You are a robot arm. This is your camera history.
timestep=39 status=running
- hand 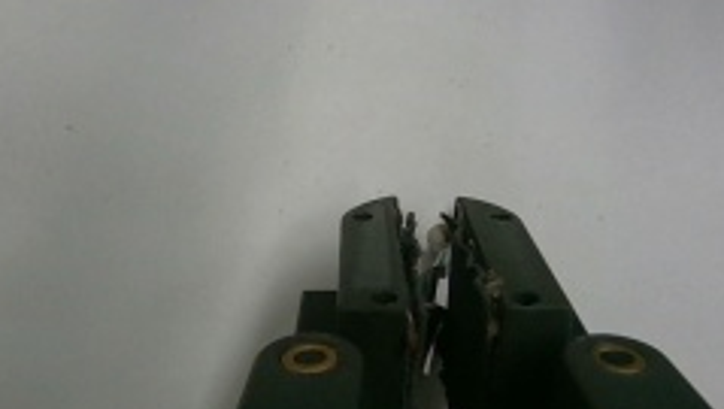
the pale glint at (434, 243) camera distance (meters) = 0.10
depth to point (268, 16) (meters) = 0.14
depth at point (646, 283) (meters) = 0.12
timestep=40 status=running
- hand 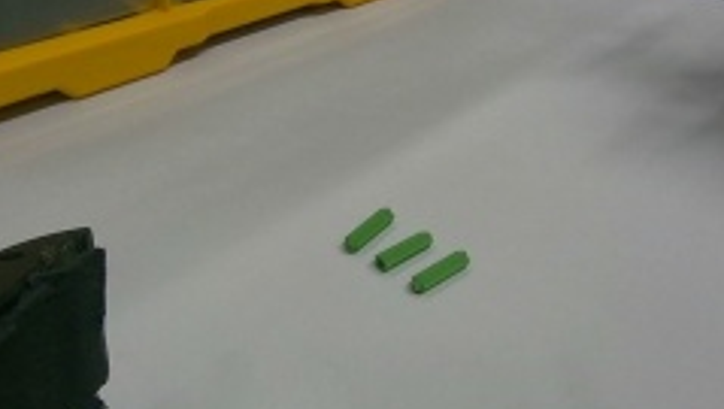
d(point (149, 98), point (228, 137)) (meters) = 0.05
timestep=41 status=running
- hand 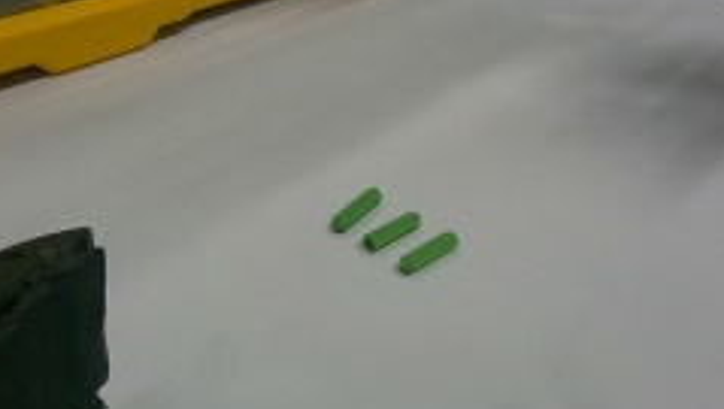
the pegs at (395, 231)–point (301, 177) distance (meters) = 0.05
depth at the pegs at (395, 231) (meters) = 0.23
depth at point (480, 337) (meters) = 0.20
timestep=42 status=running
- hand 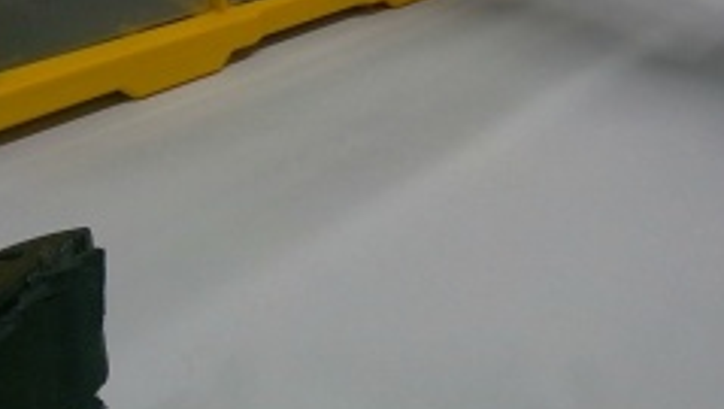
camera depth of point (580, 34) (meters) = 0.42
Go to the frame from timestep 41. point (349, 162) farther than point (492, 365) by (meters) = 0.08
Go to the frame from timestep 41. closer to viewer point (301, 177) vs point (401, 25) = point (301, 177)
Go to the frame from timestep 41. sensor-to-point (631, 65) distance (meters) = 0.38
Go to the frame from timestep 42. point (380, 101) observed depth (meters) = 0.33
